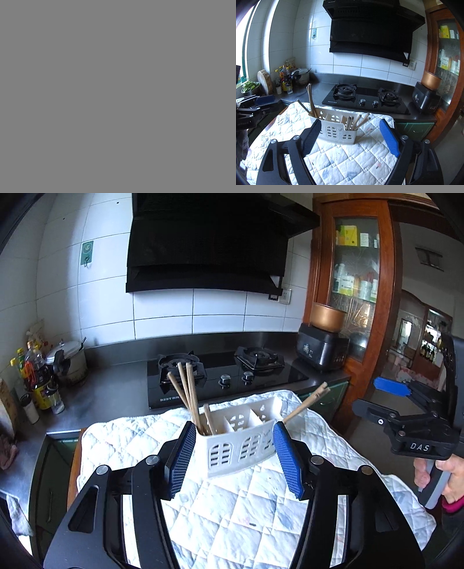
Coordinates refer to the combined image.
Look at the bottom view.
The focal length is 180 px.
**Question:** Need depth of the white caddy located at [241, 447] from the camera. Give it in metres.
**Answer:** 0.324 m.

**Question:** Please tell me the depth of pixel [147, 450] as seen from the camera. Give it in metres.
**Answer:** 0.386 m.

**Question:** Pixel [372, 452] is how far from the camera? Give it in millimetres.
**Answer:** 1205 mm.

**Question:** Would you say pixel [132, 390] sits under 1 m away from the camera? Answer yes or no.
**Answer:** Yes.

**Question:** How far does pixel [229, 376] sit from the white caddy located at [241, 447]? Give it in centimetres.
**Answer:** 45.2 cm.

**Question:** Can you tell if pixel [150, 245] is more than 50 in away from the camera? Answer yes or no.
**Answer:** No.

